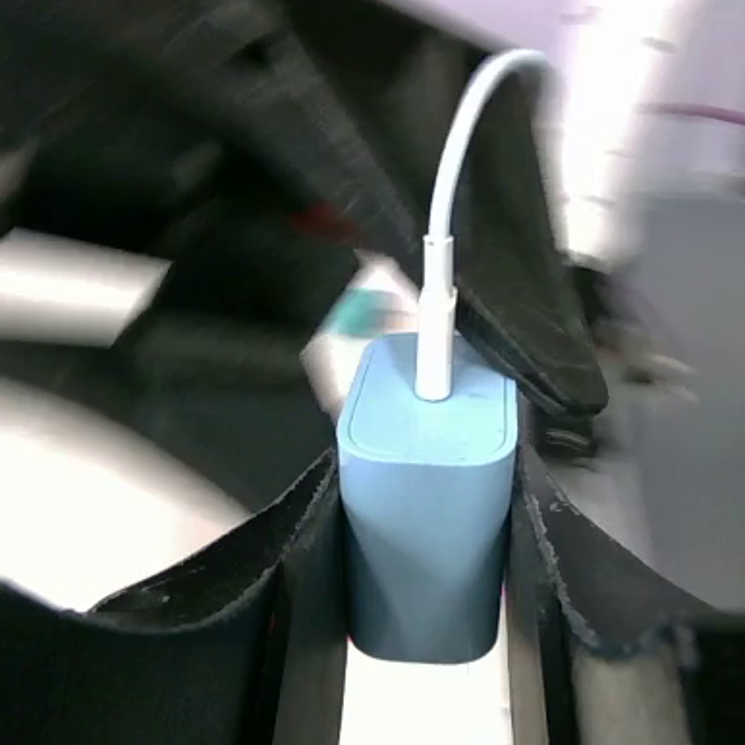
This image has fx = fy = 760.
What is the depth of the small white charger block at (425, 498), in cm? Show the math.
Real span ~ 2.5 cm
Edges: (342, 498), (510, 498)
Span in pixels = 510 - 342 = 168 px
Depth = focal length * real span / span in pixels = 760 * 2.5 / 168 = 11.3 cm
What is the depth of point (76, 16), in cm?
12.5
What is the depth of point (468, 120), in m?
0.125
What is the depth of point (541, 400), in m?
0.134
